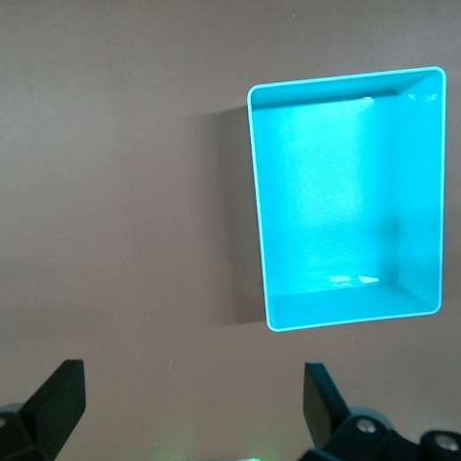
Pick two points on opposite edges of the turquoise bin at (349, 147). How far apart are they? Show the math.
Real size ≈ 25.1 cm
Edges: (257, 207), (442, 191)
Size in the image = √((442 - 257)² + (207 - 191)²) = 186 px
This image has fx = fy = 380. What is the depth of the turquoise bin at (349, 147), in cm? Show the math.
Distance = focal length × real size / size in the image = 380 × 25.1 / 186 = 51.3 cm
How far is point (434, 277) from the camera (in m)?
0.505
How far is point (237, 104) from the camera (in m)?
0.548
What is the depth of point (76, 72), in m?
0.535
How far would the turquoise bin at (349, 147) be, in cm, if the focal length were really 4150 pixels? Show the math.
Distance = focal length × real size / size in the image = 4150 × 25.1 / 186 = 560.0 cm
